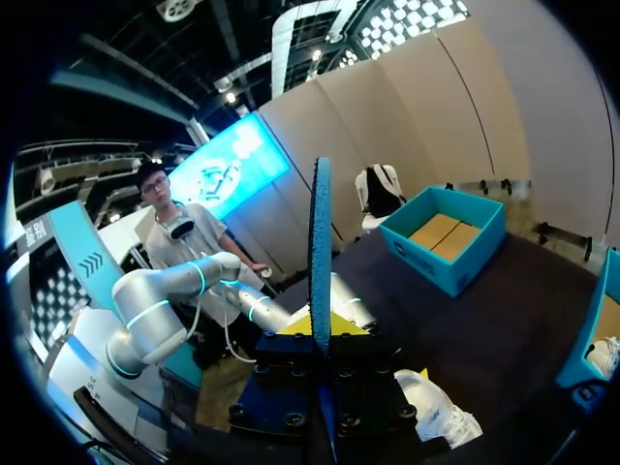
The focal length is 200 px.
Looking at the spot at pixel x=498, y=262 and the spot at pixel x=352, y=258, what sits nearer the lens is the spot at pixel x=498, y=262.
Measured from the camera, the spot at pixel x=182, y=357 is 1.740 metres away.
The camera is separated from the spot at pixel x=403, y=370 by 0.343 metres.
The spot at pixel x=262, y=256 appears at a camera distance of 2.185 metres.
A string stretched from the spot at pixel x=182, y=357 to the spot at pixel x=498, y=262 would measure 2.966 metres.
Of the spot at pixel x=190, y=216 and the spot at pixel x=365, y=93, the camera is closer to the spot at pixel x=190, y=216.
